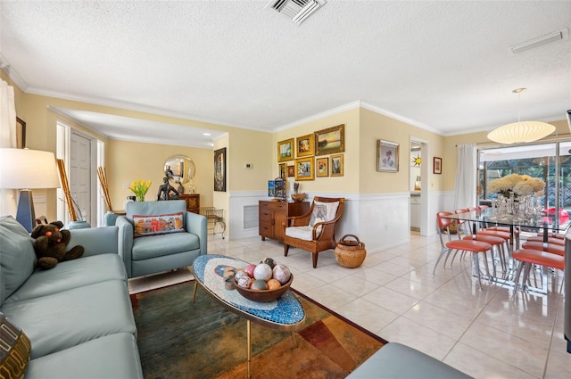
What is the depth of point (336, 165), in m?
3.971
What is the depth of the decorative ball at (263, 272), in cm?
153.6
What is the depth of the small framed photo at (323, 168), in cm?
421.9
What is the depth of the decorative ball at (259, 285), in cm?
144.1
